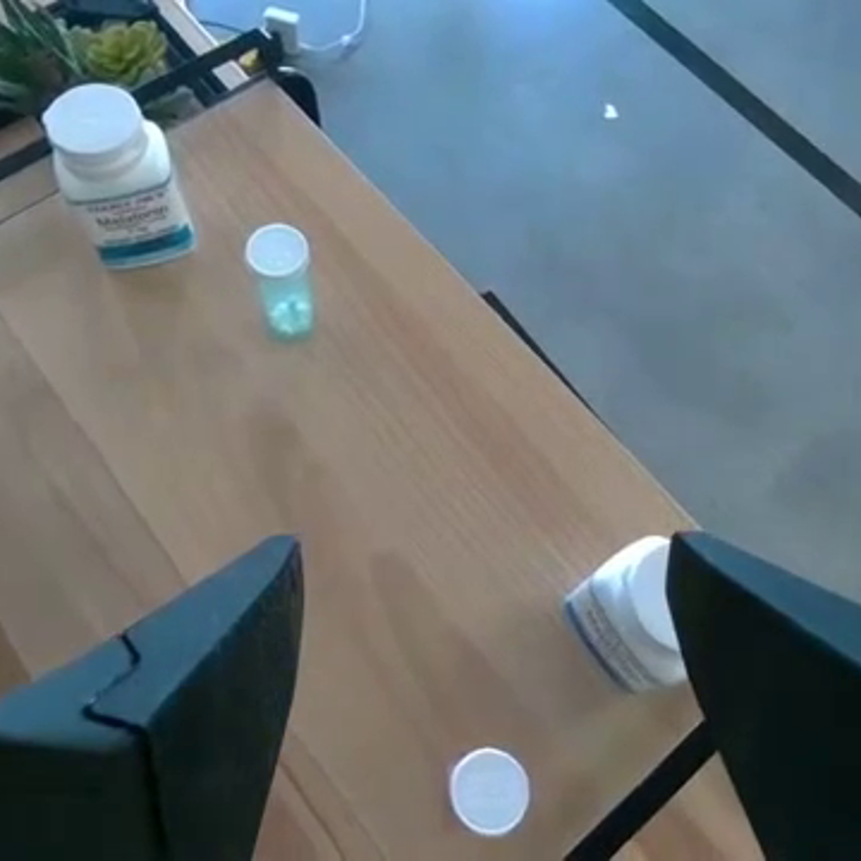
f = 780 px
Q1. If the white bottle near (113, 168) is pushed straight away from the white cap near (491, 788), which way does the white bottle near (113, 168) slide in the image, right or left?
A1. Left.

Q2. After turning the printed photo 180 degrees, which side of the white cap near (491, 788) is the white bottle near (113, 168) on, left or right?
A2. Right.

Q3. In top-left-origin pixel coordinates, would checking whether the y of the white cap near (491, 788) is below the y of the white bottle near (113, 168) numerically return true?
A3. No.

